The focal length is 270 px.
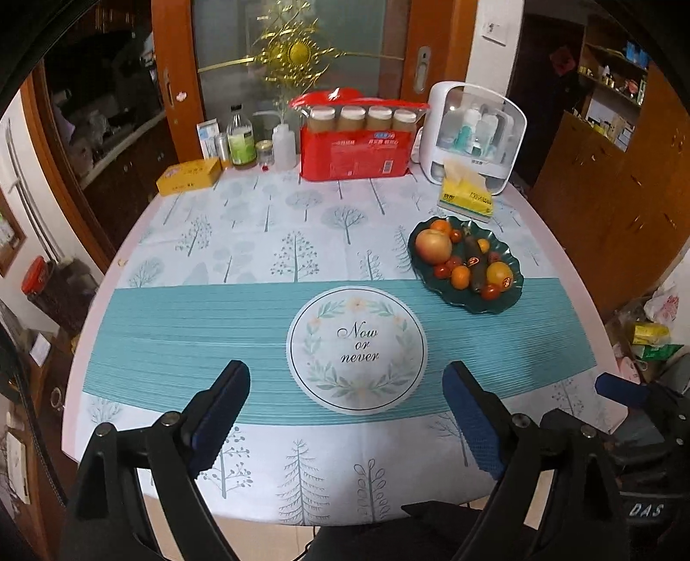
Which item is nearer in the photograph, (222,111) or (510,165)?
(510,165)

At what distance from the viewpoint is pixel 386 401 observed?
0.321m

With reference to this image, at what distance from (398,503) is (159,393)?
1.184 ft

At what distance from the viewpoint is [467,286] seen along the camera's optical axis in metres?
0.419

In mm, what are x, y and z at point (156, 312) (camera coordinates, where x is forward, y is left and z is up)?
(382, 332, -53)

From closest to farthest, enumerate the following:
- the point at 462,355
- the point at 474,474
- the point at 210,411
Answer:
the point at 210,411
the point at 474,474
the point at 462,355

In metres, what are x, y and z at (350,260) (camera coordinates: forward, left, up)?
(0.474, -0.010, 0.035)

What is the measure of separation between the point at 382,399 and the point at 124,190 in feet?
5.734

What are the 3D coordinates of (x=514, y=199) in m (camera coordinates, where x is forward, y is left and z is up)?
(0.677, -0.523, 0.256)

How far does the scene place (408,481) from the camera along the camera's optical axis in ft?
0.825

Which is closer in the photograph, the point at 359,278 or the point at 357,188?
the point at 359,278

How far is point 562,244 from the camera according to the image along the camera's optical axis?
1.591m

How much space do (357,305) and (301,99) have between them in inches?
17.83

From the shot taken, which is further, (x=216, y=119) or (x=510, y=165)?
(x=216, y=119)

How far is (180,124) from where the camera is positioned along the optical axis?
618 mm

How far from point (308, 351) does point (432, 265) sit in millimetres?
256

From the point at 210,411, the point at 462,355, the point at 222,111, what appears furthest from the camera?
the point at 222,111

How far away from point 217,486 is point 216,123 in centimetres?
86.2

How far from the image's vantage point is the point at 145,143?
127.3 cm

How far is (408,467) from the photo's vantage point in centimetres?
26.4

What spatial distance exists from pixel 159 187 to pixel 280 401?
2.218 ft

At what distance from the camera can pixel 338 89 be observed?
48.9 centimetres

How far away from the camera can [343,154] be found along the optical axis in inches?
22.92
